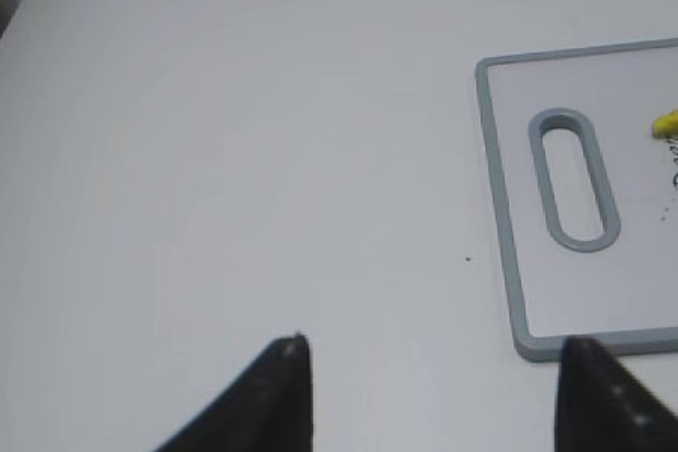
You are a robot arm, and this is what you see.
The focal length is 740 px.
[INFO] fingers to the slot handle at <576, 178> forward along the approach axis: 0.314 m
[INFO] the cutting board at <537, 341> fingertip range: 0.261 m
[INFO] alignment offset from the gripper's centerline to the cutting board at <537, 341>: right: 0.055 m, down: 0.125 m
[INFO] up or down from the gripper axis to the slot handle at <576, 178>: down
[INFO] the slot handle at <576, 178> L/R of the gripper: right
